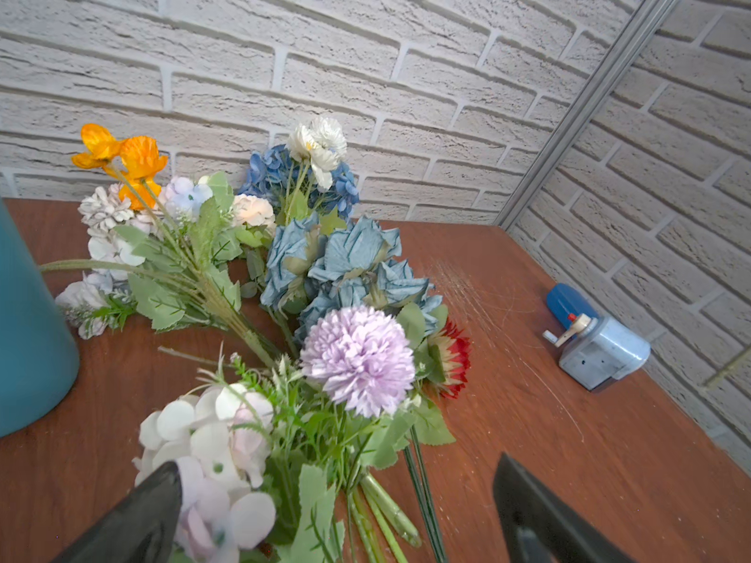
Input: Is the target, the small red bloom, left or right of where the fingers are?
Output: right
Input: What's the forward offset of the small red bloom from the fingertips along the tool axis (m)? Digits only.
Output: 0.214
